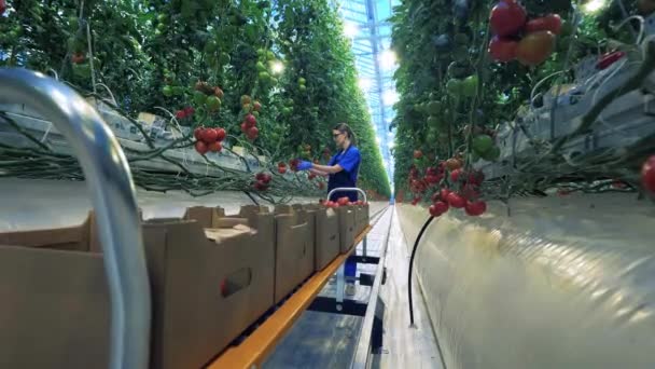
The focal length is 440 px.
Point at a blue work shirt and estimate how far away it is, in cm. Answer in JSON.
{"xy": [346, 174], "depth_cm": 410.7}
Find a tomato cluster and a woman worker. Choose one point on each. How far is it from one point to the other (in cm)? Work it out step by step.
Tomato cluster: at (461, 195), depth ≈ 206.3 cm
Woman worker: at (340, 179), depth ≈ 415.4 cm
Gap across the image ≈ 51.7 cm
Depth gap = 415.4 - 206.3 = 209.1 cm
Distance = √(gap across the image² + depth gap²) = √(51.7² + 209.1²) = 215.4 cm
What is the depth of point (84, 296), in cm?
90.6
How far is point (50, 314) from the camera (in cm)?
90.3
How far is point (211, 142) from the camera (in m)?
2.005
